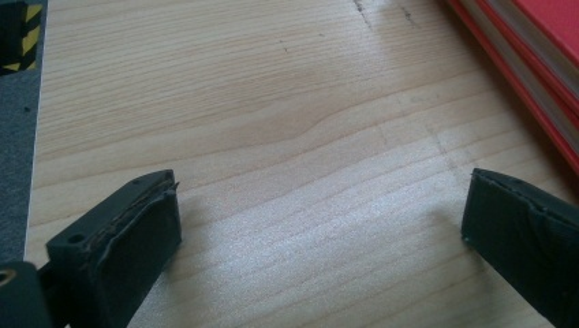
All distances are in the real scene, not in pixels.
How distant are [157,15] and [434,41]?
0.133 meters

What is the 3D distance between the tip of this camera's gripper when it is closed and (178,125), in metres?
0.058

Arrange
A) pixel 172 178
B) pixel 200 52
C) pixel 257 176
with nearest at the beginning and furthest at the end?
pixel 172 178, pixel 257 176, pixel 200 52

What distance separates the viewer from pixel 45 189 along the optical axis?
10.5cm

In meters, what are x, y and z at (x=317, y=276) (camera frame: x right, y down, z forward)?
(0.008, 0.035, 0.092)

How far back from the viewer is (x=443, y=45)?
5.28 inches

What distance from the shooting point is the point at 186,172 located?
108 mm

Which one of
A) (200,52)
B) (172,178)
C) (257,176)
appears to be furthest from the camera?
(200,52)

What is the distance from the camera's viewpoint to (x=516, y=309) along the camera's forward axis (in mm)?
87

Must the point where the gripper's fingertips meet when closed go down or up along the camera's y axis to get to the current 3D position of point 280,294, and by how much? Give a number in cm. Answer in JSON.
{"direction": "down", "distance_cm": 3.2}

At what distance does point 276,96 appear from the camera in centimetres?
12.3

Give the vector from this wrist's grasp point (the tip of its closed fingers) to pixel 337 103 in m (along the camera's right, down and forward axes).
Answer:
(0.010, -0.032, 0.007)

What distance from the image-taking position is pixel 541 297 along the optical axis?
0.065 metres

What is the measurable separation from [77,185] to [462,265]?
5.27 inches

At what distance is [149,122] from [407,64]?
11.1cm

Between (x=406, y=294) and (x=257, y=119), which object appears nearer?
(x=406, y=294)

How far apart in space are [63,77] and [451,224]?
0.166 meters

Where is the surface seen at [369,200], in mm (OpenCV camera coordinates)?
(27, 12, 102)

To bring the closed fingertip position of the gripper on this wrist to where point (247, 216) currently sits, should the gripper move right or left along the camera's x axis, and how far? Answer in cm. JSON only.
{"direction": "left", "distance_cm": 2.4}

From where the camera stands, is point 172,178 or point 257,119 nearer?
point 172,178

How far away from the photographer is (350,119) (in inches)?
4.60

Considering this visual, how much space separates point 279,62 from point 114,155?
77 mm

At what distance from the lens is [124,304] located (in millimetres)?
63

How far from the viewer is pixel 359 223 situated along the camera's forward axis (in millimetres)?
99

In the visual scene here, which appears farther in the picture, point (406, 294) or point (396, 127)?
point (396, 127)

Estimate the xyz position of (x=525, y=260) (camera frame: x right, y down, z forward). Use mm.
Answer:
(54, 22, 68)

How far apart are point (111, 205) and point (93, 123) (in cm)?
7.0
